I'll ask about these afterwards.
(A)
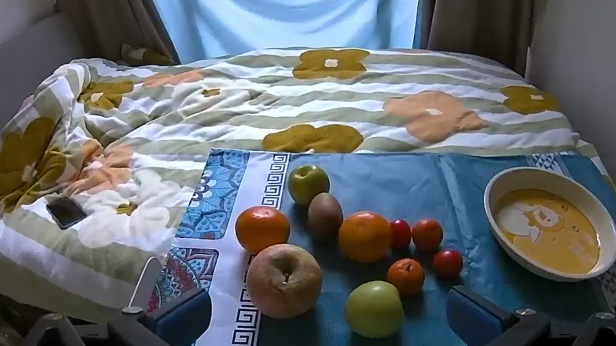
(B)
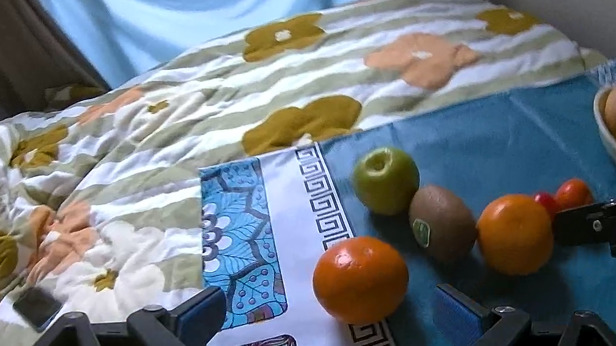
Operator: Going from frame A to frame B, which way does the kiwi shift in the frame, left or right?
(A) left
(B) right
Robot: B
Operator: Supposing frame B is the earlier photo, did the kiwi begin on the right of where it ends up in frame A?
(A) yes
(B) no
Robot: A
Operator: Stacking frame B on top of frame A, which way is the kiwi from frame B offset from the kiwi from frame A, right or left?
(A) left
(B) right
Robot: B
